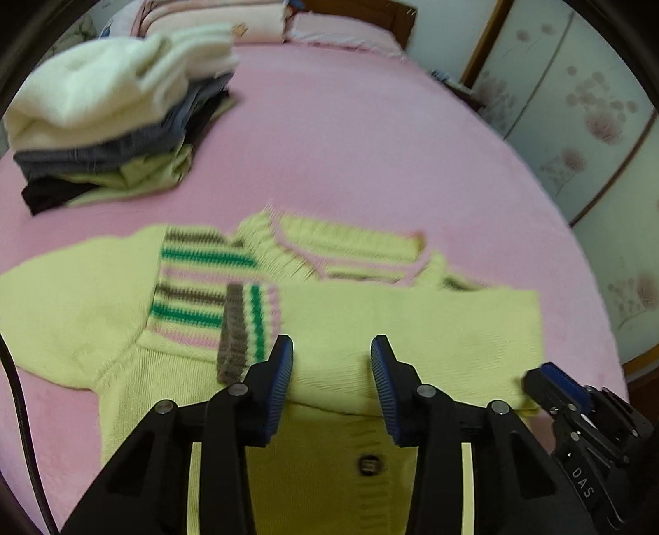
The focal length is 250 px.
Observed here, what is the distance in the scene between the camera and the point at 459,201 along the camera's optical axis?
0.903ft

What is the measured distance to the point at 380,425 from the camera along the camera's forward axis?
127 millimetres

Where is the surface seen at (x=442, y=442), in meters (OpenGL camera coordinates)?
(0.031, -0.044, -0.053)

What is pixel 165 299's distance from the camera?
0.437 ft

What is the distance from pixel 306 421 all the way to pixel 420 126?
0.48 meters

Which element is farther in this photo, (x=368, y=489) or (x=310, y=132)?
(x=310, y=132)

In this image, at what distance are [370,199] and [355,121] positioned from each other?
0.636ft

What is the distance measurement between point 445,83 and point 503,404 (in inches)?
65.76

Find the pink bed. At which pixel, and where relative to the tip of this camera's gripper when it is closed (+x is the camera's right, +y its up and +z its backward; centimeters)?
[371,144], offset (5.8, 21.4, -16.9)

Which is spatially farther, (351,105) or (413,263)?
(351,105)

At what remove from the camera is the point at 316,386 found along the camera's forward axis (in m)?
0.13

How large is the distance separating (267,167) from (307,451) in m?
0.24

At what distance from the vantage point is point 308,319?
0.15 metres

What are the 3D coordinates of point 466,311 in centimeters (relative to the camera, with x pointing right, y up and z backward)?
(11.0, -2.5, -17.9)

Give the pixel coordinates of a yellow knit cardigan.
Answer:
(371,329)

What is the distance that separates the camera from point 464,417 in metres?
0.07

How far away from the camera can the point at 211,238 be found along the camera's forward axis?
167mm

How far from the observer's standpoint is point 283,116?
0.30 m

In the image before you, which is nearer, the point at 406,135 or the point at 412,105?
the point at 406,135
